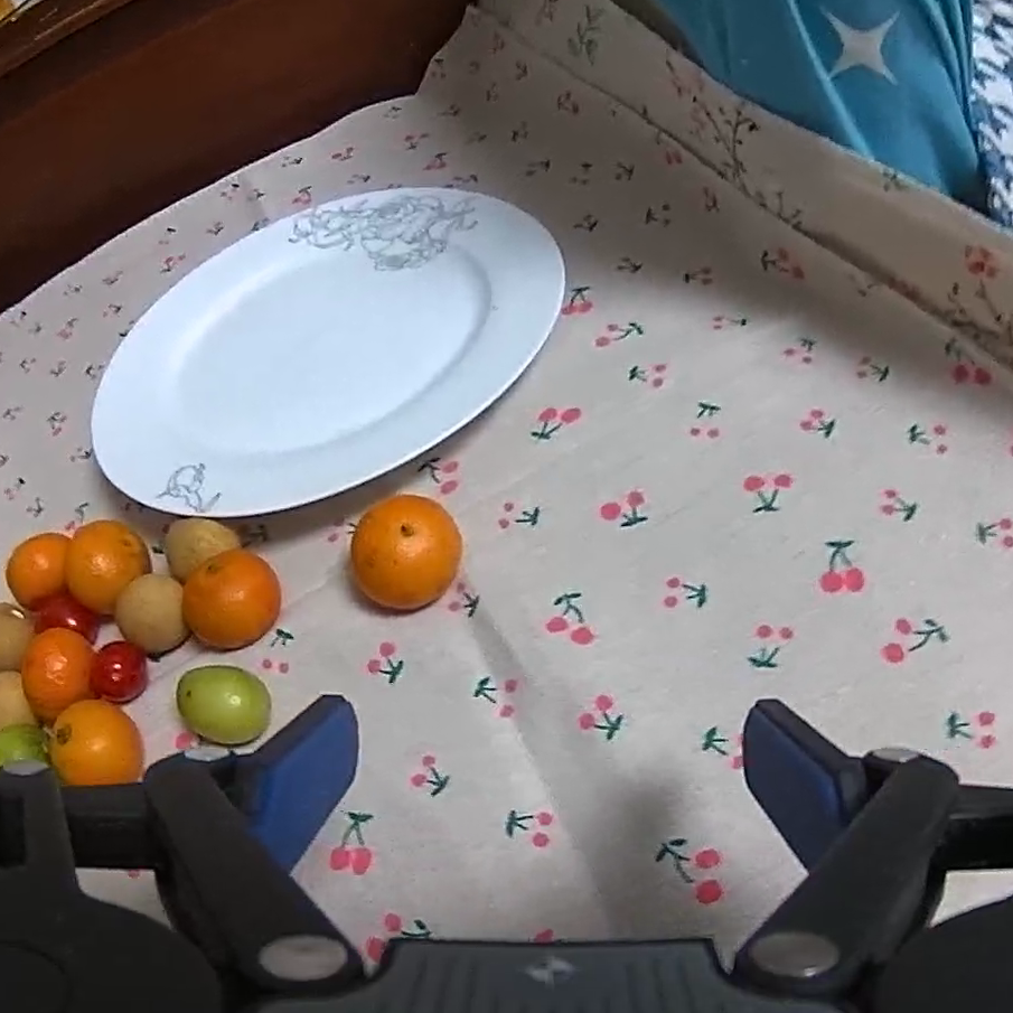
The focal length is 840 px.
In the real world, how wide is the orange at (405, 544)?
33 millimeters.
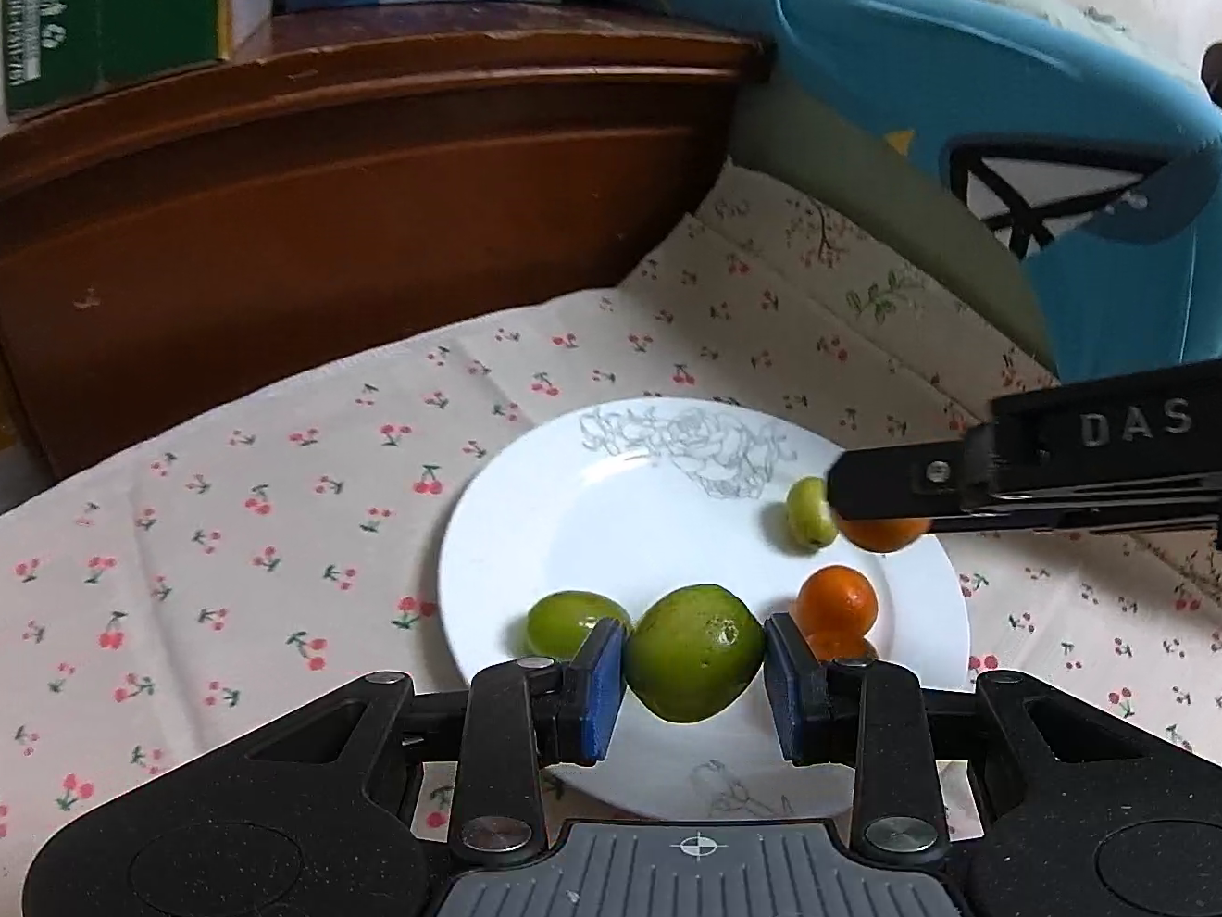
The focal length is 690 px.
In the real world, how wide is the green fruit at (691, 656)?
30 millimeters.
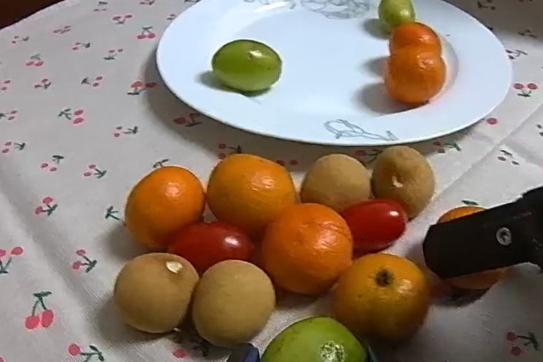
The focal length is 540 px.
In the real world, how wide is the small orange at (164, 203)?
33 millimeters.
